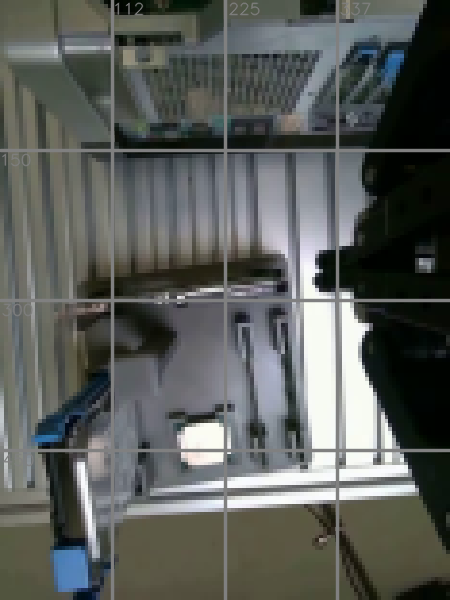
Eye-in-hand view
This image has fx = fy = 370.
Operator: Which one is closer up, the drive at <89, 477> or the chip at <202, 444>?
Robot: drive
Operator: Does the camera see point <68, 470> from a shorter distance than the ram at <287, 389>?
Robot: yes
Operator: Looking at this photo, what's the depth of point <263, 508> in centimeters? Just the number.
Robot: 122.0
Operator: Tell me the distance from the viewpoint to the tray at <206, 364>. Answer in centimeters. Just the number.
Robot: 35.7
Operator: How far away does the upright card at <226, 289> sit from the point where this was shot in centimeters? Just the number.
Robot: 28.3
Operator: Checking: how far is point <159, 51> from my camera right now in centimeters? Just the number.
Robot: 20.6
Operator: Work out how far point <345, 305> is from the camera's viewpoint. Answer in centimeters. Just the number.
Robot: 37.0
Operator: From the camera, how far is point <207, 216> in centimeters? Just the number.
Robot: 35.9
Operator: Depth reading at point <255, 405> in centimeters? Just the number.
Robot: 35.7
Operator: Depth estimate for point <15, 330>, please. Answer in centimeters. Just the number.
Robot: 36.0
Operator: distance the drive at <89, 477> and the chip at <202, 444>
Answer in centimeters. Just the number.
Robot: 14.3
